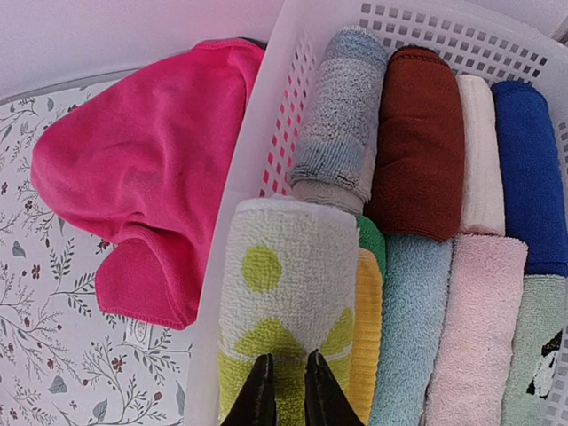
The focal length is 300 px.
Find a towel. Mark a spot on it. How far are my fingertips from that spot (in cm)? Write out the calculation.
Where the fingertips would meet: pixel (289, 366), depth ≈ 9.3 cm
Towel: pixel (293, 250), depth ≈ 10.0 cm
Ahead = object depth − fingertip depth = 10.0 − 9.3 = 0.7 cm
Right of the fingertips ≈ 0.1 cm
Down from the fingertips ≈ -3.9 cm
Total distance = √(ahead² + right² + down²) = √(0.7² + 0.1² + (-3.9)²) = 4.0 cm
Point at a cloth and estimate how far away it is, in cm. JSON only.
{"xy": [535, 216], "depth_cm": 16.0}
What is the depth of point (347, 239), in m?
0.11
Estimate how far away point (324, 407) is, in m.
0.06
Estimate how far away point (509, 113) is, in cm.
18.4
